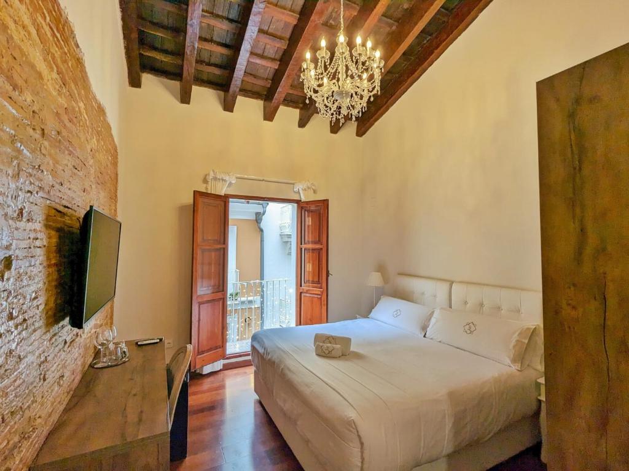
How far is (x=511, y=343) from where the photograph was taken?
2.24 m

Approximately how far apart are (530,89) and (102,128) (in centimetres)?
351

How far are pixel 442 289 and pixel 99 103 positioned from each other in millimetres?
3465

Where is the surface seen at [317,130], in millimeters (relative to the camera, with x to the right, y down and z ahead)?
(44, -1649, 4520)

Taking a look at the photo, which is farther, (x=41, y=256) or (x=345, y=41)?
(x=345, y=41)

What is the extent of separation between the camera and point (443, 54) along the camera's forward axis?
3.41 metres

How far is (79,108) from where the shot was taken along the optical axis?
140 centimetres

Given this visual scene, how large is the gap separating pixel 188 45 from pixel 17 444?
3207 millimetres

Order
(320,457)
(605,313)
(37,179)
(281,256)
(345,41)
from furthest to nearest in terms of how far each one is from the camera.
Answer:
(281,256) → (345,41) → (320,457) → (37,179) → (605,313)

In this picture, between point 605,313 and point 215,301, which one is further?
point 215,301

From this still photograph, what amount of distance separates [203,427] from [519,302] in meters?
2.96

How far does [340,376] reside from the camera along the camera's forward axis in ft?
6.31

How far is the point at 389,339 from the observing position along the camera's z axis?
2777 millimetres

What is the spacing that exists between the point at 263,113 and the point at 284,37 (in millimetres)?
1123

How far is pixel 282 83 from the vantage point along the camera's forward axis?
11.5ft

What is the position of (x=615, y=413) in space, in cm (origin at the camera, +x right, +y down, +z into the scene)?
(81, 48, 77)

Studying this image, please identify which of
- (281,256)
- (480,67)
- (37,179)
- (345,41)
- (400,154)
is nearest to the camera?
(37,179)

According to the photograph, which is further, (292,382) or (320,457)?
(292,382)

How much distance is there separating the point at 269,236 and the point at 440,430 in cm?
618

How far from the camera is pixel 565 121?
0.88 m

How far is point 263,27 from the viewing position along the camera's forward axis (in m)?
3.04

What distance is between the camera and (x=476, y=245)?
3006 mm

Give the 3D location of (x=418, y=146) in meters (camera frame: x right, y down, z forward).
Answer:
(1.36, -1.16, 3.75)
